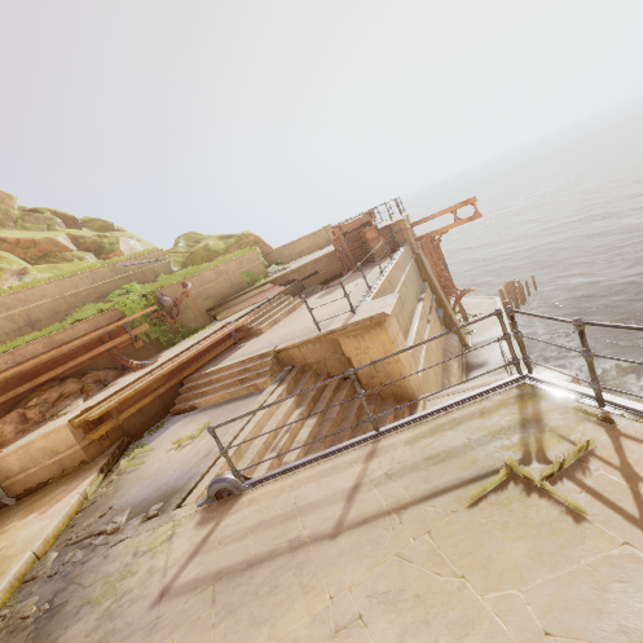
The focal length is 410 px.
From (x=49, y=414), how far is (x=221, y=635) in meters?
9.25

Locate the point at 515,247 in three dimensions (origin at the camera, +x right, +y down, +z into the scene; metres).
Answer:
(22.03, -8.34, 44.92)

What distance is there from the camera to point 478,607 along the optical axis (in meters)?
2.85

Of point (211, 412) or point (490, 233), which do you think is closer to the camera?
point (211, 412)

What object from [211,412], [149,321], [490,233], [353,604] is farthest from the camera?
[490,233]

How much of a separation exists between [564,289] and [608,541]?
29.4m

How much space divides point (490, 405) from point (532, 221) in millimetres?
58128

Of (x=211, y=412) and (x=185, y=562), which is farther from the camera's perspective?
(x=211, y=412)

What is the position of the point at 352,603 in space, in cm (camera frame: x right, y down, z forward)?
(26, 228, 338)

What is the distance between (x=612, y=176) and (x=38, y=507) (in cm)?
7709

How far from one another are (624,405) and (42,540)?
27.3 ft

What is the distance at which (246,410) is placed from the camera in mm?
9030

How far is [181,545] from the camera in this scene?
5.31 meters

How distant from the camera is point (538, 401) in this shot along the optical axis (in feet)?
15.3

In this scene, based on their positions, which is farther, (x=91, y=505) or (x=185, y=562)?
(x=91, y=505)

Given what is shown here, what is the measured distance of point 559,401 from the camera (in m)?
4.48

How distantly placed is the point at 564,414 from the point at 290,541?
321cm

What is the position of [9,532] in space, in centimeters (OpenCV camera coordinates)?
(-545, 371, 789)

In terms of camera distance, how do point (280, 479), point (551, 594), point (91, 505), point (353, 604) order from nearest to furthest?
point (551, 594) < point (353, 604) < point (280, 479) < point (91, 505)

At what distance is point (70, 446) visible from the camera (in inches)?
378

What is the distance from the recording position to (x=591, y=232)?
3762 cm

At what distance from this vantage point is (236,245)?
910 inches

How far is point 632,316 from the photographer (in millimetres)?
20419
